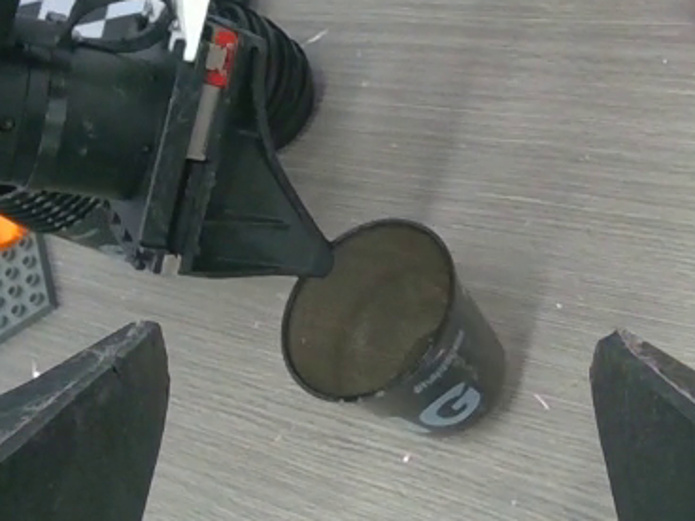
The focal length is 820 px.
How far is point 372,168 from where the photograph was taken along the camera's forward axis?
0.502 m

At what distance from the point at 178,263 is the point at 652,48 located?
29.6cm

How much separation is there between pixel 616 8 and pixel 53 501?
17.82 inches

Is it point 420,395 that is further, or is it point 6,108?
point 420,395

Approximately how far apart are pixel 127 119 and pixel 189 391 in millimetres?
239

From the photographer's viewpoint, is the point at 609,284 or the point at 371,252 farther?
the point at 609,284

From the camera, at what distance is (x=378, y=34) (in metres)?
0.539

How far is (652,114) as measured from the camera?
0.437m

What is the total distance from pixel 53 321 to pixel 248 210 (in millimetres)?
275

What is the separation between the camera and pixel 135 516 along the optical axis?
0.440ft

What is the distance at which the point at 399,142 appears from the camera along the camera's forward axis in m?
0.501

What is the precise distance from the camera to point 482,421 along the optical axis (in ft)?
1.365

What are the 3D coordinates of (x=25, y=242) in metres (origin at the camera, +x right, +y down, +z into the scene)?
(-0.228, -0.013, 0.593)

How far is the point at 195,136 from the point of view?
30.5cm

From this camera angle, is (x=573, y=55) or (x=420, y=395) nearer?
(x=420, y=395)

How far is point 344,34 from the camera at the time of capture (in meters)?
0.551

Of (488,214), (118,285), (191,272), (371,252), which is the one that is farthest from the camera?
(118,285)

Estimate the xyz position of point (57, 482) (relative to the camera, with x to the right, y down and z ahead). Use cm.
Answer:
(-3.6, 2.8, 10.4)

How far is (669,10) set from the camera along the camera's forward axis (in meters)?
0.455

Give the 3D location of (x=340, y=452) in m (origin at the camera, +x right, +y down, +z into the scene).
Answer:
(-0.003, 0.103, 0.444)

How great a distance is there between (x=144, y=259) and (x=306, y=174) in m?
0.221

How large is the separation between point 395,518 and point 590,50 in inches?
11.19

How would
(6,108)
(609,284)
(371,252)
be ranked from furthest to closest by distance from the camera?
(609,284) → (371,252) → (6,108)
